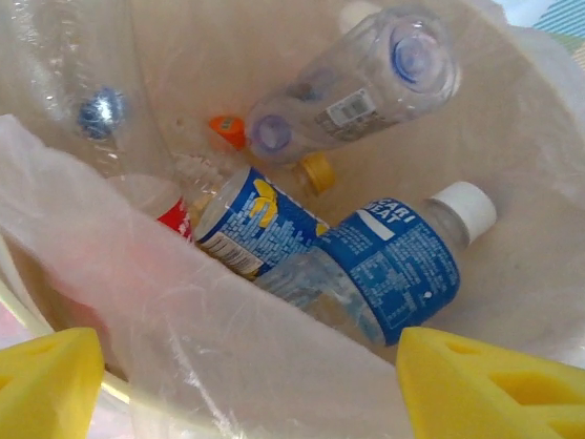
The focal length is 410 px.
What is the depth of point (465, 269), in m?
0.220
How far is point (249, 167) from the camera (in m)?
0.247
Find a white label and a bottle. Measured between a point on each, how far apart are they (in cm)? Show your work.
White label: pixel (222, 246), depth ≈ 23.4 cm
Bottle: pixel (380, 272), depth ≈ 18.7 cm
Difference in the image plane ≈ 7.5 cm
Depth difference = 23.4 - 18.7 = 4.7 cm
Straight-line distance = √(difference in the image plane² + depth difference²) = √(7.5² + 4.7²) = 8.9 cm
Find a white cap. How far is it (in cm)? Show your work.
Pixel: (464, 199)
Edge pixels: (450, 186), (486, 230)
Size in the image = √((486 - 450)² + (230 - 186)²) = 57 px
Physical size ≈ 2.9 cm
Depth = focal length × physical size / size in the image = 410 × 2.9 / 57 = 20.9 cm
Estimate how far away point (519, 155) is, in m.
0.212
